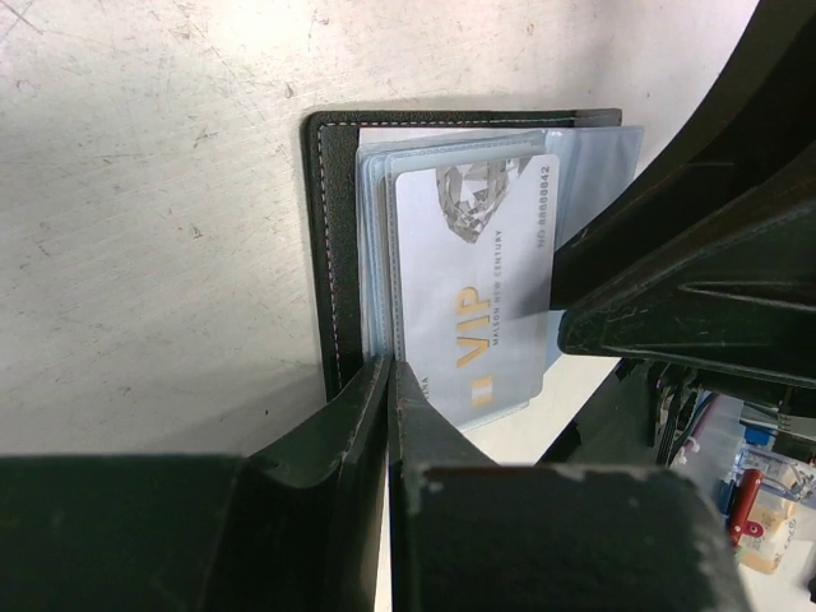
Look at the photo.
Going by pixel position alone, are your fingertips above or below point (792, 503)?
The fingertips appear above point (792, 503) in the image.

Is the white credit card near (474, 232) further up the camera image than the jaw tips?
Yes.

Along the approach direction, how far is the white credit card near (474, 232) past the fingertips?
The white credit card near (474, 232) is 2.8 cm ahead.

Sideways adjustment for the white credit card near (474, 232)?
For the white credit card near (474, 232): 2.4 cm to the right.

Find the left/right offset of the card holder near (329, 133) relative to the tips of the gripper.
Something like 1.4 cm to the left.

